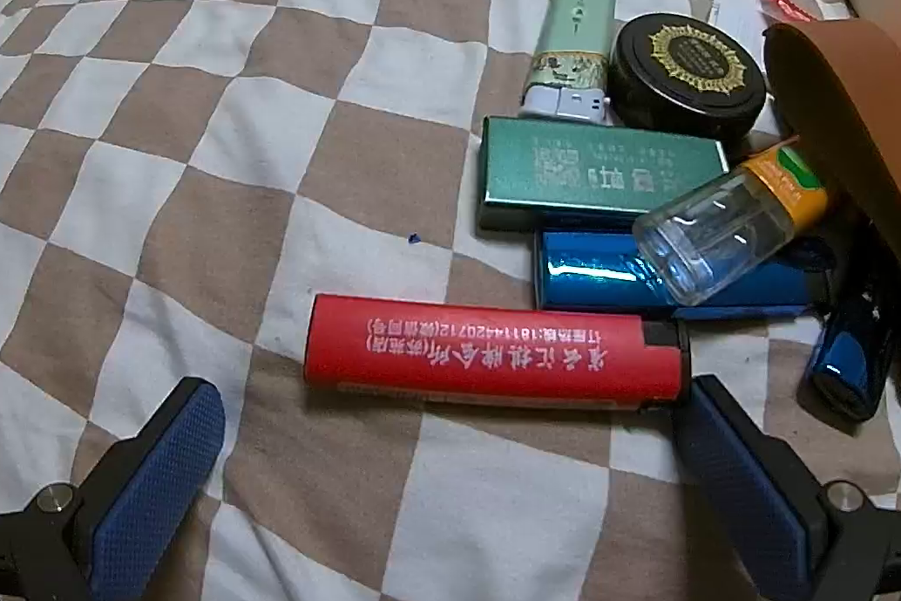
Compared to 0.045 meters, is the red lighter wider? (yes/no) no
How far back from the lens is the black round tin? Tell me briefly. Roughly 0.135 meters from the viewpoint.
